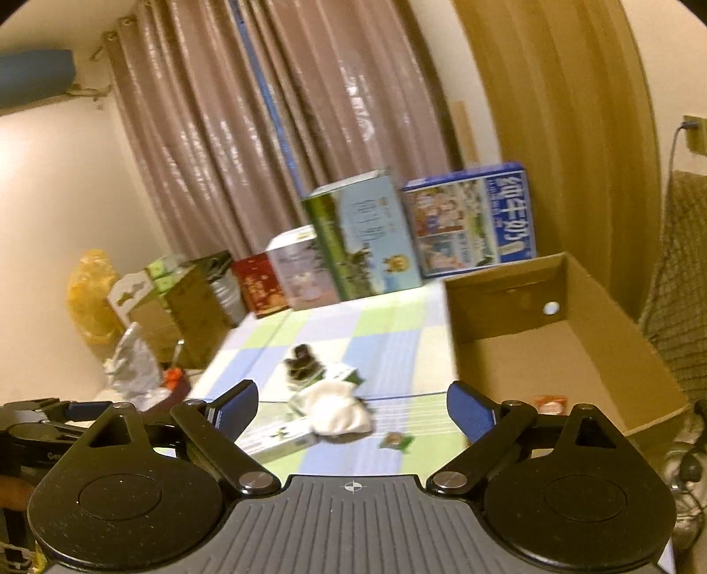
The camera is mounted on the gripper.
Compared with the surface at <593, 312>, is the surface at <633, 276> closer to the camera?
no
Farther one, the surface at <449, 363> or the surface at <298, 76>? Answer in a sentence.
I'd go with the surface at <298, 76>.
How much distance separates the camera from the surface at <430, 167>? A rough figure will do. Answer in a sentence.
It's about 1450 mm away.
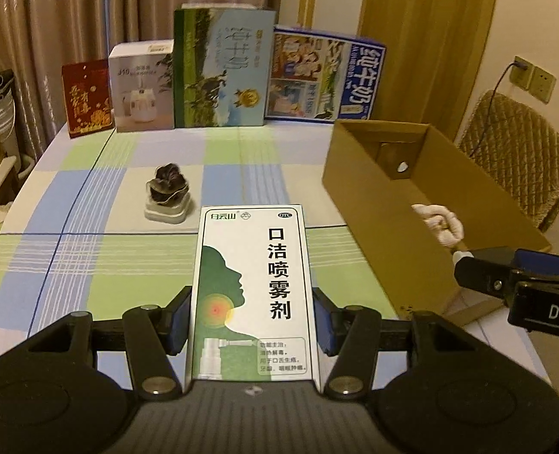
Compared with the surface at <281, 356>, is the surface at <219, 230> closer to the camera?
no
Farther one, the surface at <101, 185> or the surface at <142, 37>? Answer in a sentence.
I'd go with the surface at <142, 37>.
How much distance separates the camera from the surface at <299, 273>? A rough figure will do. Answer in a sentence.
It's about 133 mm away.
